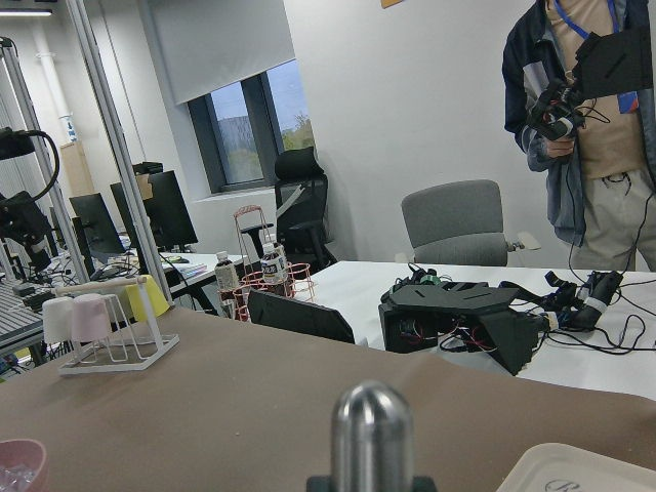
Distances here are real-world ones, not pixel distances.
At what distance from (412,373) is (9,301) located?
2006 millimetres

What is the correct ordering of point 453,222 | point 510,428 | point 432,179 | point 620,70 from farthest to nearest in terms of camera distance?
1. point 432,179
2. point 453,222
3. point 620,70
4. point 510,428

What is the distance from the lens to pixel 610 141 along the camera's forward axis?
1.337 metres

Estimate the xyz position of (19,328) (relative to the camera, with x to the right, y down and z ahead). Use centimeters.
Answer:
(-105.2, 28.6, 160.8)

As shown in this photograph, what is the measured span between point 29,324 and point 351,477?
182.0cm

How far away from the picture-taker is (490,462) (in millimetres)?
510

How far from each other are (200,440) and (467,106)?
2.257 m

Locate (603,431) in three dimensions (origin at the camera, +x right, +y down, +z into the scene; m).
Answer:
(0.301, 0.205, 0.518)

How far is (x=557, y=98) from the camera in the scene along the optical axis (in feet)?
3.715

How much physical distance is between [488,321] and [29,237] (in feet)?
2.302

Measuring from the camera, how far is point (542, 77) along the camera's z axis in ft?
4.351

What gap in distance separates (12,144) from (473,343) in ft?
2.761

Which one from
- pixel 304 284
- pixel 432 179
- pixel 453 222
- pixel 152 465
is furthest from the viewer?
pixel 432 179

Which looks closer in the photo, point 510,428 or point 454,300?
point 510,428

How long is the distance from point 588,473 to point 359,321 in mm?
768

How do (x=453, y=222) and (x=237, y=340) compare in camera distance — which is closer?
(x=237, y=340)

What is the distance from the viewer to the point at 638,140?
131.5 cm

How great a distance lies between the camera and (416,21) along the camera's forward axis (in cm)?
250.9

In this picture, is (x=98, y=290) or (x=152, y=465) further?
(x=98, y=290)

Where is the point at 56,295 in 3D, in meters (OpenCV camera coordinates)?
(-0.593, 0.112, 1.030)

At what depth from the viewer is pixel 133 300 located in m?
1.007

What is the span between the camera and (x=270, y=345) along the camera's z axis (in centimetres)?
93.2

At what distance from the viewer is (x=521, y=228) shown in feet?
8.236
